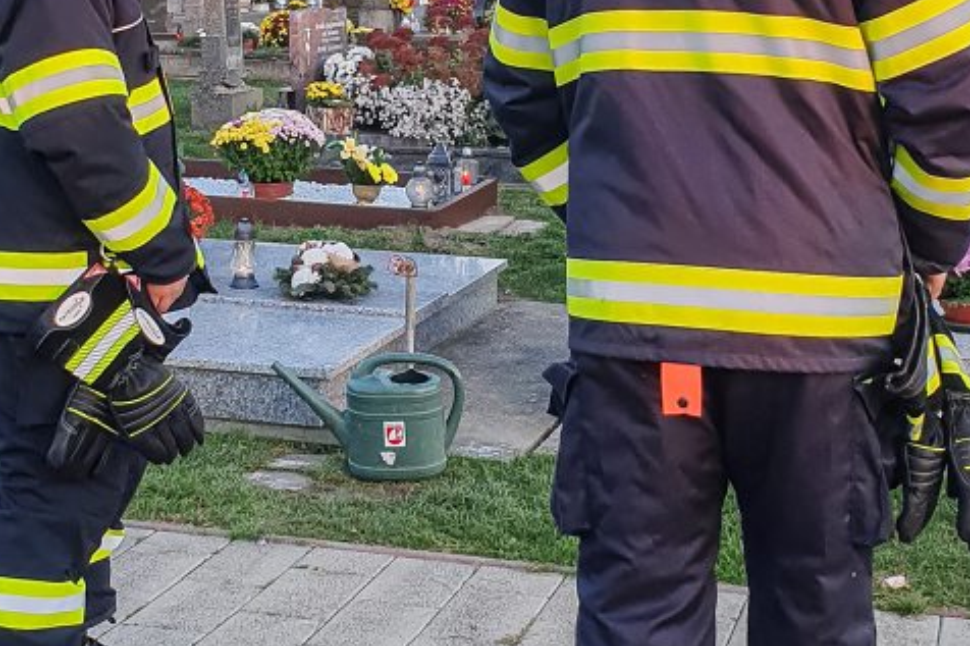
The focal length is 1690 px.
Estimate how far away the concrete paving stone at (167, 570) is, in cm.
495.7
